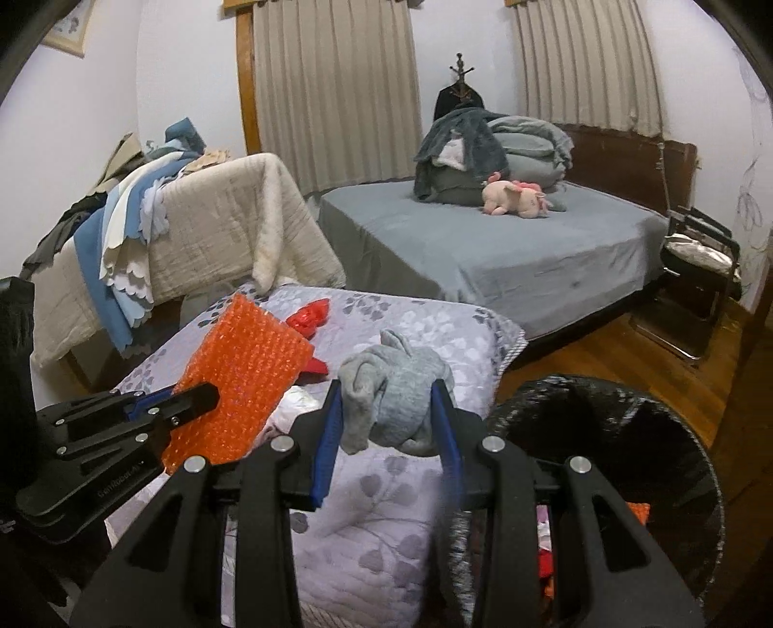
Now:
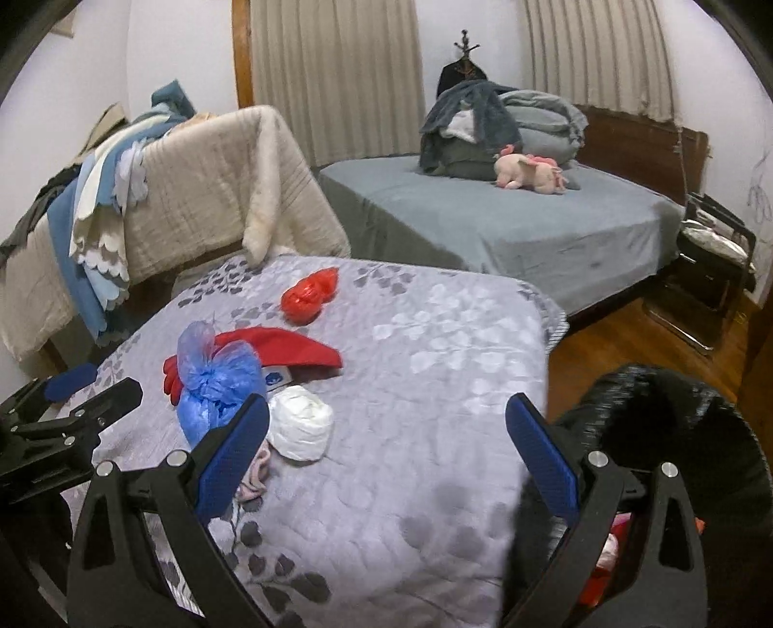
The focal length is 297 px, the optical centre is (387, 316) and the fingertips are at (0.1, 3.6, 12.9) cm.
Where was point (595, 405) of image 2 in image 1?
[511, 404]
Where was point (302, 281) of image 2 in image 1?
[301, 309]
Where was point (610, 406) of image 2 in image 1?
[523, 405]
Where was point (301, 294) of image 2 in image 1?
[300, 320]
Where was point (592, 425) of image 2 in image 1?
[504, 420]
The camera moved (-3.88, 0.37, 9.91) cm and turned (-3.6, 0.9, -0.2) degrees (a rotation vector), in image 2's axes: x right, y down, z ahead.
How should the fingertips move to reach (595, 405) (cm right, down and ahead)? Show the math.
Same point in image 1: (511, 404)
Lens distortion: too large to triangulate
Depth by eye ≈ 18.0 cm
Right of the camera ≈ 16.0 cm
Down from the camera ≈ 6.8 cm
From the fingertips = (right, down, depth) - fingertips = (16.0, 6.8, 18.0) - (0.1, 3.6, 12.9) = (15.9, 3.2, 5.1) cm
Between the fingers? no
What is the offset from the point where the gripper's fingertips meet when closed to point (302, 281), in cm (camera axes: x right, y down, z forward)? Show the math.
Same point in image 1: (301, 309)
Lens distortion: small
With the camera's turn undone = (301, 309) rotated by (3.6, -0.9, 0.2) degrees = (296, 290)
Disparity in y = 290 - 281 = 9 px, too small to triangulate
Depth by eye ≈ 35.0 cm
Right of the camera ≈ -10.4 cm
Down from the camera ≈ -4.3 cm
From the fingertips = (right, down, depth) - fingertips = (-10.4, -4.3, 35.0) - (0.1, 3.6, 12.9) = (-10.5, -7.9, 22.1) cm
Between the fingers? no
